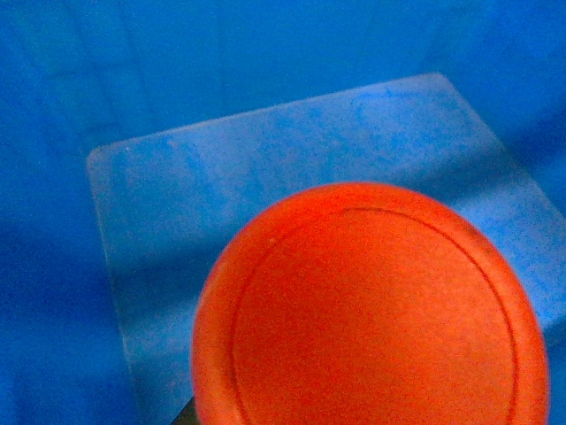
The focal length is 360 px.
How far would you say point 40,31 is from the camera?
21.4 cm

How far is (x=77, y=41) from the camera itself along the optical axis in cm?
22.7

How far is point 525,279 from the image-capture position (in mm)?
308

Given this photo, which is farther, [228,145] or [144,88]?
[228,145]

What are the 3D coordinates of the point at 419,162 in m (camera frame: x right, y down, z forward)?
(0.126, -0.060, 0.355)

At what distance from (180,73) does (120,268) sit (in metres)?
0.158

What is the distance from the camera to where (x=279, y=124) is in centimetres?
34.7

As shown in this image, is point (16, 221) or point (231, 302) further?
point (16, 221)

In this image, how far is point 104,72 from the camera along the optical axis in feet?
0.828

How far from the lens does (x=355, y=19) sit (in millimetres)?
303

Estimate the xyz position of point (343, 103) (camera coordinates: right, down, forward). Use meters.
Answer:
(0.053, -0.125, 0.372)

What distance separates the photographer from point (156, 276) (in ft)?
0.878

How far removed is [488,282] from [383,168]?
287mm

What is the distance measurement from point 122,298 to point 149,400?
0.238ft

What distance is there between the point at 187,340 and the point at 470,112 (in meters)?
0.366

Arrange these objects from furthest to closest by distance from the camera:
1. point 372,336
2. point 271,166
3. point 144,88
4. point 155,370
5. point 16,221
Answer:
1. point 271,166
2. point 144,88
3. point 155,370
4. point 16,221
5. point 372,336

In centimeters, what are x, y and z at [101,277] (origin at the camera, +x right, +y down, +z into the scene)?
(-13.2, 3.8, 24.5)

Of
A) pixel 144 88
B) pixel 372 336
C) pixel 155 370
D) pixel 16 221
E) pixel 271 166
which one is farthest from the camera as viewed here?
pixel 271 166

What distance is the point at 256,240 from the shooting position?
72 mm

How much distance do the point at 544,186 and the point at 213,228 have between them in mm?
321

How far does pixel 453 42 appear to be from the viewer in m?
0.377

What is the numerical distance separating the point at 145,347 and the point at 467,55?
1.350ft

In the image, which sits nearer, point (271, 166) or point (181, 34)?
point (181, 34)
